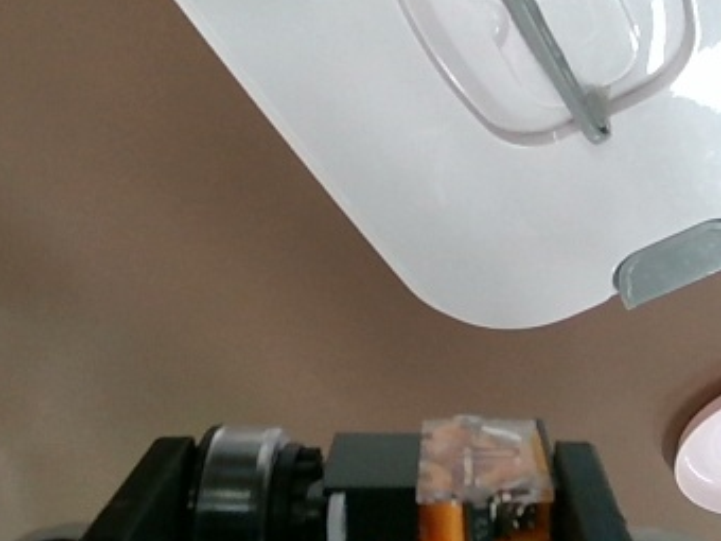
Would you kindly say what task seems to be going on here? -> It's unclear; nothing is visibly being gripped.
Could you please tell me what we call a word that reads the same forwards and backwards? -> A palindrome.
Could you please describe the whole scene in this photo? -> A large white object with a rounded corner, a clear recessed area and grey parts sits on a plain brown surface, cut off by the top and right of the view. Along the bottom edge is dark mechanical hardware with a silvery cylinder and an orange part under a clear piece. A small part of a pale pinkish-white round object shows at the right edge.
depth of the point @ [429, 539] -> around 5.6 inches
